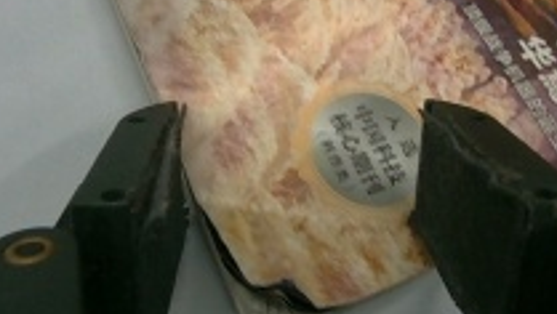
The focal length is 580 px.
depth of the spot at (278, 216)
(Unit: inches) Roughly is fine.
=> Around 4 in.
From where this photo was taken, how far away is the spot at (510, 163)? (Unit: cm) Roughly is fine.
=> Close to 7 cm.
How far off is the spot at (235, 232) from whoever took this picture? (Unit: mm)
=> The depth is 97 mm.
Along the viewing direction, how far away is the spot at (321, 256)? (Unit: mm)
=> Roughly 97 mm from the viewpoint.
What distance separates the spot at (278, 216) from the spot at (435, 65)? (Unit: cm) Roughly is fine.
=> About 5 cm apart.
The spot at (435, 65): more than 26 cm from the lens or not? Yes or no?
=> no
